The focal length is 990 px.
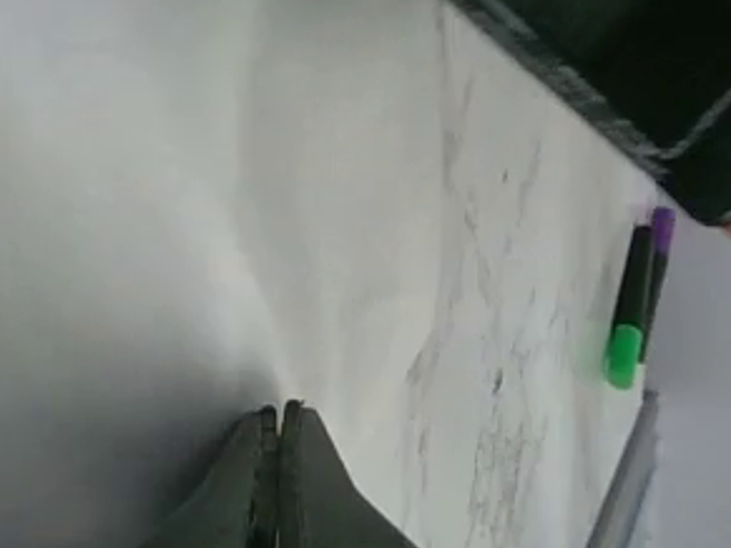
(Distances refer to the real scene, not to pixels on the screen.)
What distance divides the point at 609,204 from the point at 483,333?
213mm

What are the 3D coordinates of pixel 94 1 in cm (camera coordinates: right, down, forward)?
(-4.3, -4.3, 15.3)

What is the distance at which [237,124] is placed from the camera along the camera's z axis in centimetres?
19.5

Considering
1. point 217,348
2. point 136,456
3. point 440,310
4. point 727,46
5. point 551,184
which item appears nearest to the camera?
point 727,46

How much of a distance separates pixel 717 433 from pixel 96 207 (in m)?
0.787

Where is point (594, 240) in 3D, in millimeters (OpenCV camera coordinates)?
(119, -17, 529)

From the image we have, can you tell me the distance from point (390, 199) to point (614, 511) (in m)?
0.510

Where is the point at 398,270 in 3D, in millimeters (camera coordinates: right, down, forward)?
(9, -1, 284)

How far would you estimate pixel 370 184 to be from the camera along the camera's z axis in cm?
25.7

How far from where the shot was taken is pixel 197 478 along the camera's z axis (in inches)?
7.74

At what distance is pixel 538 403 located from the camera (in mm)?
461

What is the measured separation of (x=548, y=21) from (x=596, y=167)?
40.1 cm

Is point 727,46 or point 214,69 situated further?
point 214,69

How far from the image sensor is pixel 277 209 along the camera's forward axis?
0.214 m

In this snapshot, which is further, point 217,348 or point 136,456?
point 217,348

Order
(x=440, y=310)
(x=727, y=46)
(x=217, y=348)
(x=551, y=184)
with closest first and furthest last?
(x=727, y=46)
(x=217, y=348)
(x=440, y=310)
(x=551, y=184)

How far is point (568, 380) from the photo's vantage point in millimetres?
522

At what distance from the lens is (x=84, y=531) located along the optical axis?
0.539 feet

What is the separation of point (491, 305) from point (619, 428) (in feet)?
1.188

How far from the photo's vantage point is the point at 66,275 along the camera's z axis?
153 mm

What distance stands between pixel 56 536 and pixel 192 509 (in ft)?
0.223

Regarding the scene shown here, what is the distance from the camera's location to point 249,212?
204 mm

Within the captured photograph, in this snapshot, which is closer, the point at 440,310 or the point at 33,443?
the point at 33,443
